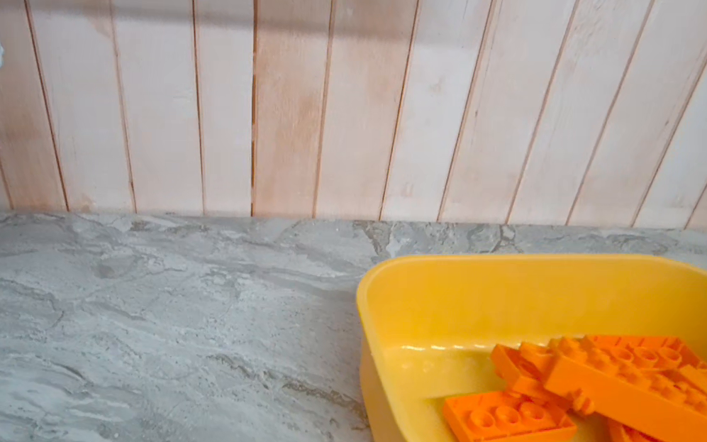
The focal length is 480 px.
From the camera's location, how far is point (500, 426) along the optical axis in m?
0.267

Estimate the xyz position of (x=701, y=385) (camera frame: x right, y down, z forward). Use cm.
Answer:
(19.4, 8.9, 28.9)

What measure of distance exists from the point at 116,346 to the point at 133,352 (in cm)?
1.4

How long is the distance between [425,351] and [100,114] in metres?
0.351

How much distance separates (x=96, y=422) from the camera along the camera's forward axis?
0.777 feet

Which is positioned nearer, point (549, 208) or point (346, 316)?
point (346, 316)

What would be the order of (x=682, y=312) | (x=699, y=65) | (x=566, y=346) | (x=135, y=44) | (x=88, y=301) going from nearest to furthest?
(x=566, y=346), (x=88, y=301), (x=682, y=312), (x=135, y=44), (x=699, y=65)

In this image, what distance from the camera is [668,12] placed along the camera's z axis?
1.647 ft

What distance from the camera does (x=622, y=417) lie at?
0.256m

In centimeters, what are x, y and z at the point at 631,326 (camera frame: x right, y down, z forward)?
(19.1, 7.2, 35.7)

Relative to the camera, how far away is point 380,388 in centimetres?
21.3

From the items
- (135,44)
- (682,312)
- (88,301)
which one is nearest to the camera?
(88,301)

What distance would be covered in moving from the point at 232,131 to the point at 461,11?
0.744 feet

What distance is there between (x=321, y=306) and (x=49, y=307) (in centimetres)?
19.6

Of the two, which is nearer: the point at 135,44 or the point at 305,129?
the point at 135,44

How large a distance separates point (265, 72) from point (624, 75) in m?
0.342

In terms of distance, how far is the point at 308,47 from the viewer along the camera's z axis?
1.472 ft

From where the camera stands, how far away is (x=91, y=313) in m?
0.309

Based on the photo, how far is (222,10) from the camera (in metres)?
0.423

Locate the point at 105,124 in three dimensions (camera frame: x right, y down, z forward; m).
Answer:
(-0.235, -0.084, 0.436)

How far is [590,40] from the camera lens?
19.62 inches

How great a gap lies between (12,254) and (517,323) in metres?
0.392

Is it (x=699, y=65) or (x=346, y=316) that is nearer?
(x=346, y=316)
